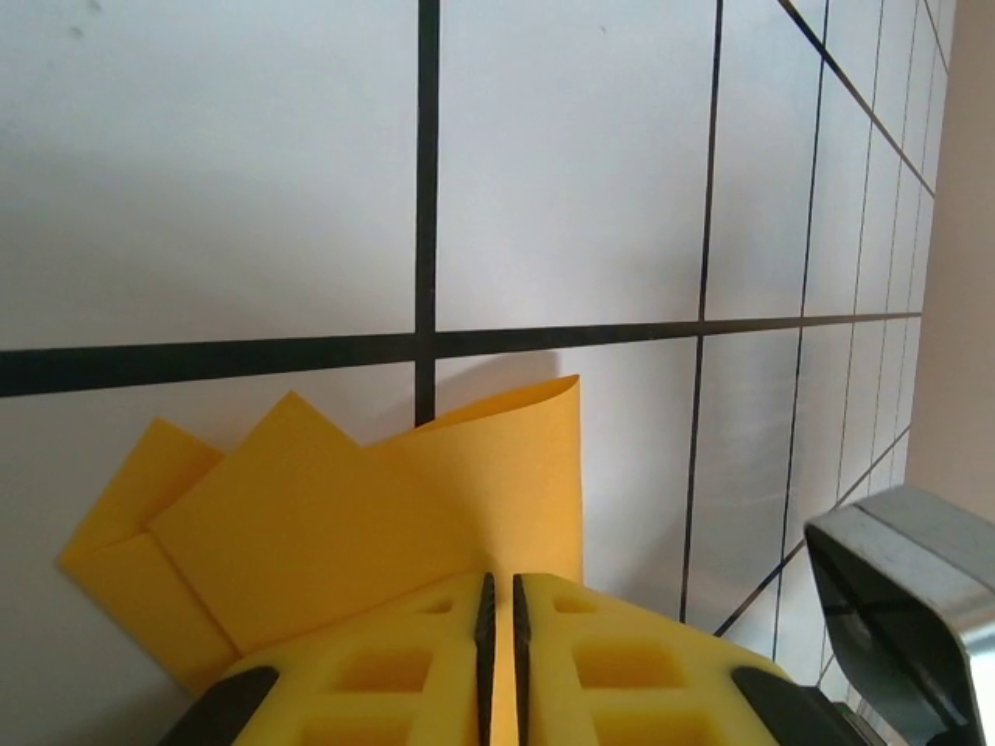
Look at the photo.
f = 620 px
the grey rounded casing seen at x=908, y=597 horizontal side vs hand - right
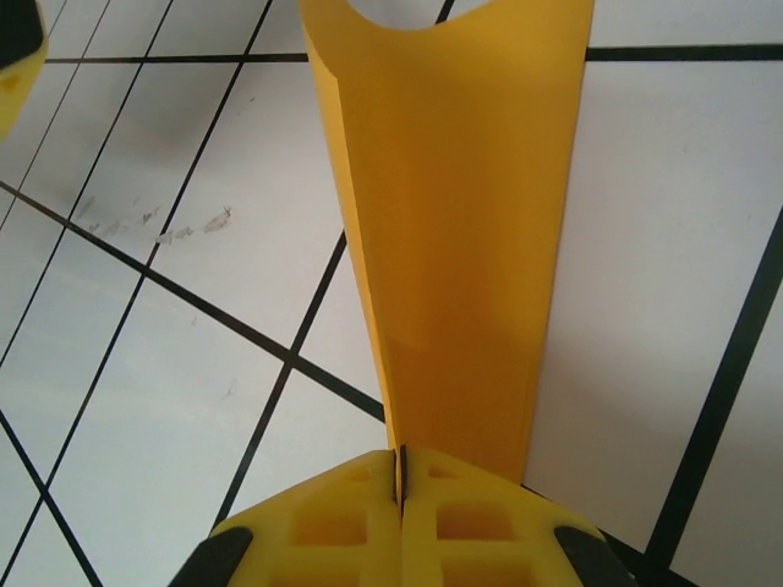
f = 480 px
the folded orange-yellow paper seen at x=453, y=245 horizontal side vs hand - right
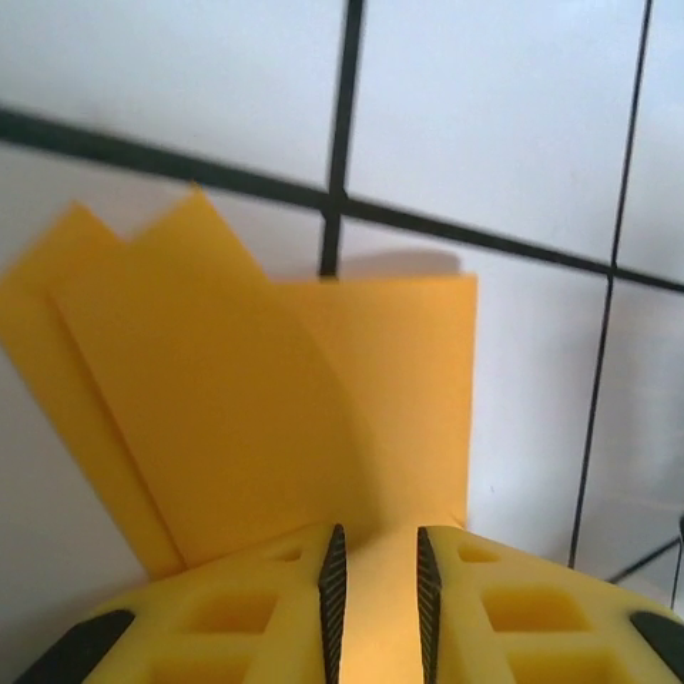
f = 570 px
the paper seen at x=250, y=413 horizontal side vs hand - left
